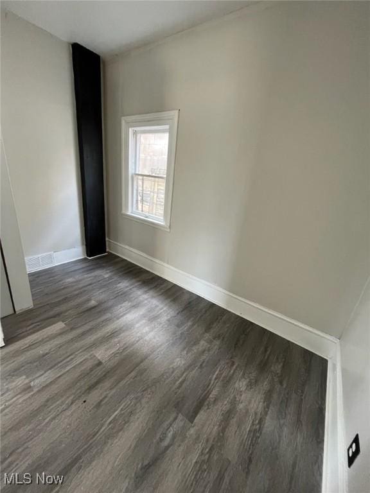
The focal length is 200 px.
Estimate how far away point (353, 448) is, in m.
0.94
